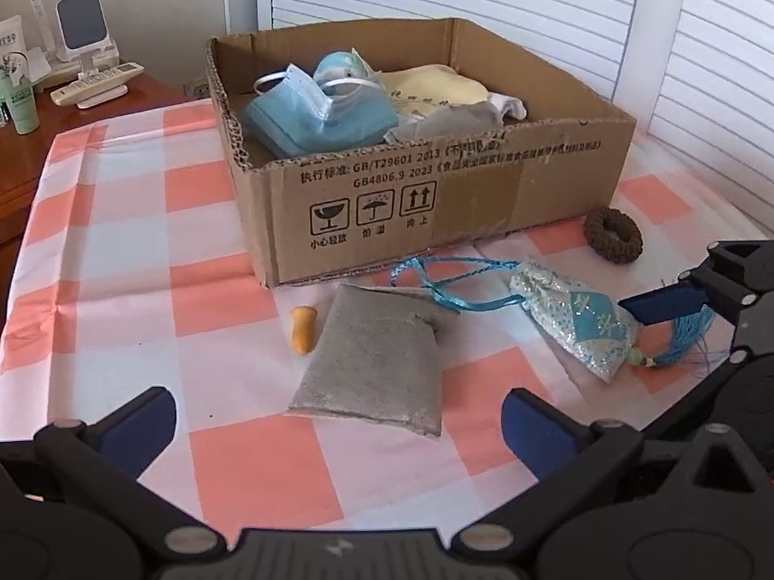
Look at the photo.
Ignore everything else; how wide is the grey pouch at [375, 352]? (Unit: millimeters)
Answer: roughly 58 millimeters
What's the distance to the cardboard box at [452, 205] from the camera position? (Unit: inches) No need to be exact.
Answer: roughly 10 inches
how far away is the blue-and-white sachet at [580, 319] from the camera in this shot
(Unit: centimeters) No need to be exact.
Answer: roughly 23 centimeters
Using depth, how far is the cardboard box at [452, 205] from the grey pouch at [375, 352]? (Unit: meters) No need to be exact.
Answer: roughly 0.10 meters
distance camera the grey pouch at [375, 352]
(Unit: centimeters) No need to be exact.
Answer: roughly 22 centimeters
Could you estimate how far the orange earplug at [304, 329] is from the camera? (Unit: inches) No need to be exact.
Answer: roughly 9 inches
